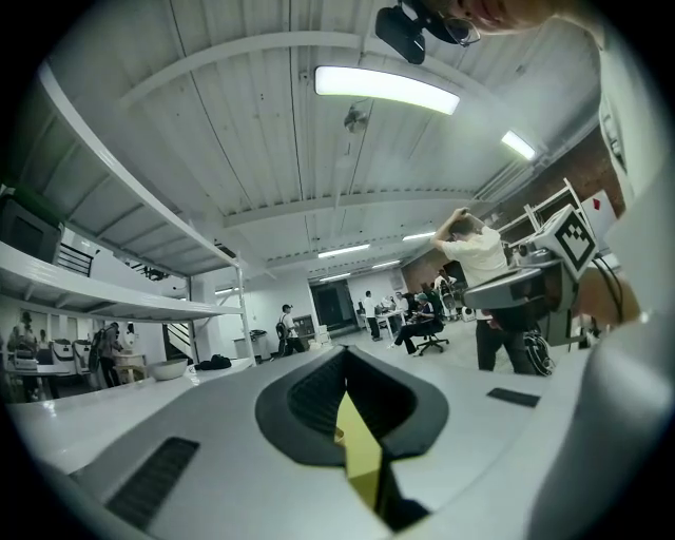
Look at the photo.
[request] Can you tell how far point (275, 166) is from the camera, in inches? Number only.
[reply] 61.1
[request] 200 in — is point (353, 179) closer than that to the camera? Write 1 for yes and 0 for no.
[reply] 1
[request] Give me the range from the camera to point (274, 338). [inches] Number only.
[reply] 177.7
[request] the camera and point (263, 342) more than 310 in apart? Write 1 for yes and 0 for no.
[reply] 0
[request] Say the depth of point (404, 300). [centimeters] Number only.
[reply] 486.0
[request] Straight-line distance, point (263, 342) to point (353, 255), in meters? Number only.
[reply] 3.794
